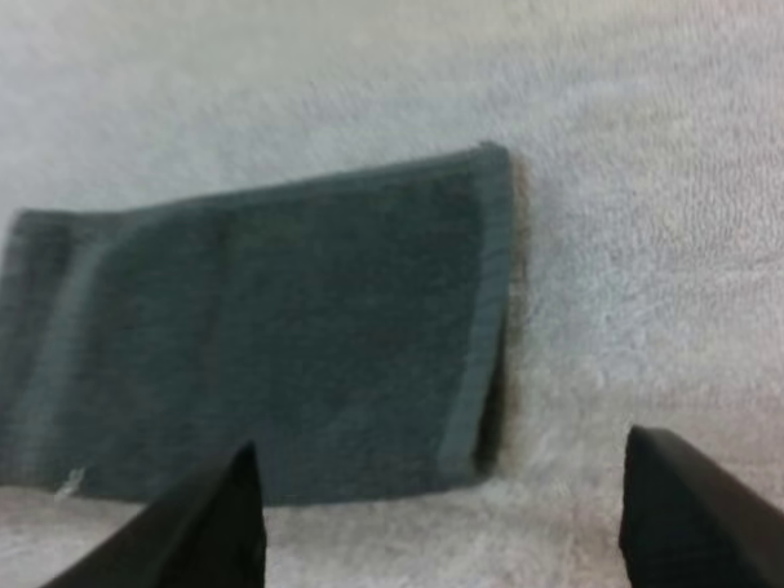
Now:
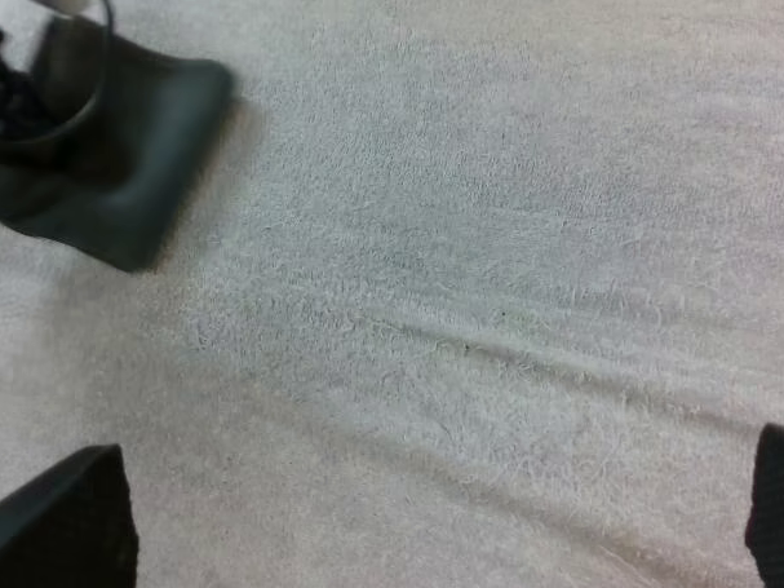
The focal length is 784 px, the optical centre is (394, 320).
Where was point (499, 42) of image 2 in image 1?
[314, 74]
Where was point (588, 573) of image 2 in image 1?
out of view
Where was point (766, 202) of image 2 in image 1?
[684, 215]
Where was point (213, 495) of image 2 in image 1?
out of view
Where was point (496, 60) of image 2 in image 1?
[314, 97]
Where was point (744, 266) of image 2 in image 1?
[673, 312]
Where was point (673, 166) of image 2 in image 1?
[553, 190]
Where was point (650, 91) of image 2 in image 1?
[505, 96]
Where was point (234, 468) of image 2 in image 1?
out of view
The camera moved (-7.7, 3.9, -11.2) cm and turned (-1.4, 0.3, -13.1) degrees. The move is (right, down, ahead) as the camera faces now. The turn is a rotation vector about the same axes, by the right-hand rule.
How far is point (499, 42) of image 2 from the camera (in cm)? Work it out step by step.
In image 1: (314, 74)
Lens distortion: small
Without the rotation = (314, 74) rotated by (1.4, -0.3, 13.1) degrees = (370, 41)
Shift in x = 370 - 499 = -129 px
Pixels from centre = 370 - 394 = -24 px
Depth = (focal length * move right - pixels from centre * move ahead) / shift = (784 * (-7.7) - (-24) * (-11.2)) / (-129) = (-6036.8 - 268.8) / (-129) = -6305.6 / (-129) = 48.9 cm
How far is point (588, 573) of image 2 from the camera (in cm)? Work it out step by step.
In image 1: out of view, so can't triangulate
Depth by eye ≈ 36.5 cm
